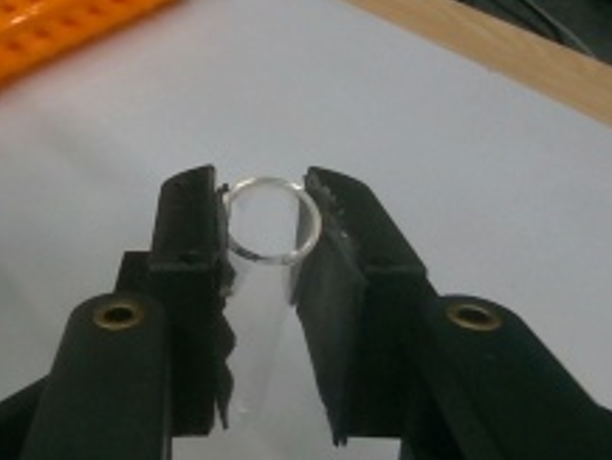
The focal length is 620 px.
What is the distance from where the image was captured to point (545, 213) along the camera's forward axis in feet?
1.162

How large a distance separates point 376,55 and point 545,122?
0.385 ft

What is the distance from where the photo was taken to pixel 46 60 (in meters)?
0.404

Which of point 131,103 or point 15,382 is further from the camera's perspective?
point 131,103

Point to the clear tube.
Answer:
(269, 221)

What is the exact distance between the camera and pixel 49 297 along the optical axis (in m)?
0.286

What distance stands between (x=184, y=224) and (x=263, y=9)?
421 millimetres

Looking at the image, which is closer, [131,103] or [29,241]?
[29,241]

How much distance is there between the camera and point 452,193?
0.357 m

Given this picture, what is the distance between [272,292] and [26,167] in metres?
0.297

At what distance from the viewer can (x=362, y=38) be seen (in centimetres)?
45.2

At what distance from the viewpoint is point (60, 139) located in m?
0.355

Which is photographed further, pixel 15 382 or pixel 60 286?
pixel 60 286

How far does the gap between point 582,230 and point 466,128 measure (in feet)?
0.294

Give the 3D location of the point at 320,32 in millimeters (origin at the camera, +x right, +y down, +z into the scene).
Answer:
(10, -146, 452)

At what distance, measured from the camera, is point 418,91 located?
1.363 ft

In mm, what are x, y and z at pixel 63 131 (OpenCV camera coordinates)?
(-150, -61, 360)

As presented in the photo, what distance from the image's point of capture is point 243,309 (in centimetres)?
9.1
